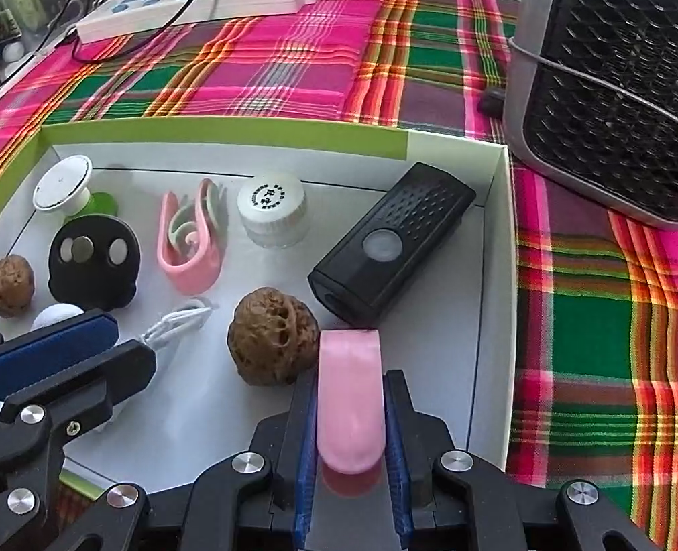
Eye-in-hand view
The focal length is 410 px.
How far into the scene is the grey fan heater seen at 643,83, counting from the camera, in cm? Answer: 11.0
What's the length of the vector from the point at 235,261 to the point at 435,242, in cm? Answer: 7.8
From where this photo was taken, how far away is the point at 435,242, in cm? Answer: 13.5
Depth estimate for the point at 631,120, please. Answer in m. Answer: 0.123
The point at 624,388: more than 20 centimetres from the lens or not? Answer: No
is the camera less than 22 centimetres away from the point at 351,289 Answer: Yes
